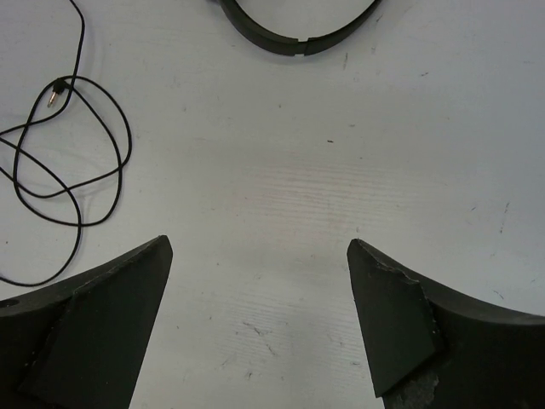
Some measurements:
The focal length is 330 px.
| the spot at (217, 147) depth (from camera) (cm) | 28.1 |
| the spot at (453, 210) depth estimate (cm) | 25.4 |
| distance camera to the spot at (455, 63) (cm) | 26.2 |
